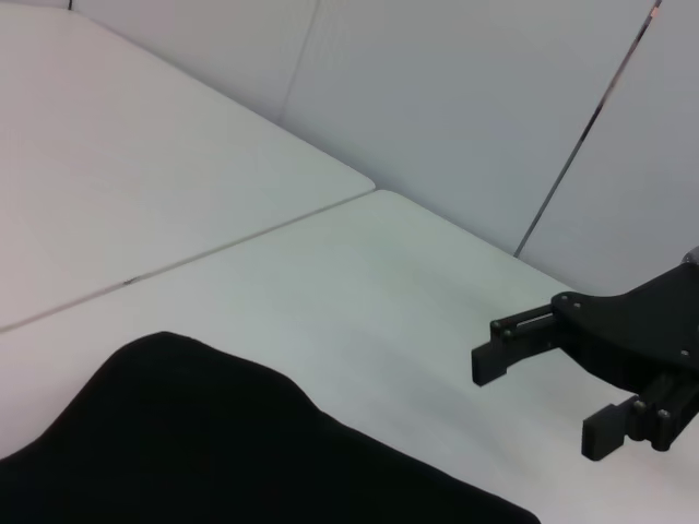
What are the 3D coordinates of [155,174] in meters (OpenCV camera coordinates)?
(-0.181, -0.089, 0.648)

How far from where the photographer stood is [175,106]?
82.7 cm

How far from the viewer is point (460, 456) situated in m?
0.451

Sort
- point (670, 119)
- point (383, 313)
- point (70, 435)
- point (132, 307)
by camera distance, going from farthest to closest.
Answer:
1. point (670, 119)
2. point (383, 313)
3. point (132, 307)
4. point (70, 435)

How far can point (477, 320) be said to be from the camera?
0.641 metres

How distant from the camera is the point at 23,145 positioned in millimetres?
593

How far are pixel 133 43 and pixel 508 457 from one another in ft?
2.657

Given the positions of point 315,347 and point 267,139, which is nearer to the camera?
point 315,347

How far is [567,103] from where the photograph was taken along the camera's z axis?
762mm

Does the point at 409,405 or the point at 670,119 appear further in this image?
the point at 670,119

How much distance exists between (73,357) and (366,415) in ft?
0.622

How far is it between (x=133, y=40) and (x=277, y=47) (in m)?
0.241

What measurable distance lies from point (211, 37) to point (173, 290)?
55.4 cm

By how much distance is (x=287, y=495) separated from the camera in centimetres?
35.1

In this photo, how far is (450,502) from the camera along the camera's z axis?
1.261 ft

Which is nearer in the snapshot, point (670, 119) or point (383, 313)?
point (383, 313)

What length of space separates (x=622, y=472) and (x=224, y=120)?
0.604 metres

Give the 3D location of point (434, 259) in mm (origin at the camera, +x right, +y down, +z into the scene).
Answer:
(101, -8, 732)

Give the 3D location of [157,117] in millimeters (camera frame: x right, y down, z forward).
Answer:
(-213, -172, 773)

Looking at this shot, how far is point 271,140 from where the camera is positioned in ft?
2.816

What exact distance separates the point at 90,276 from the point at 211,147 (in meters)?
0.322

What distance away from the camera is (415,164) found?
2.832 feet

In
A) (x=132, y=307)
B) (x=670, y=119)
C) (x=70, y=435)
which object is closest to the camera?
(x=70, y=435)
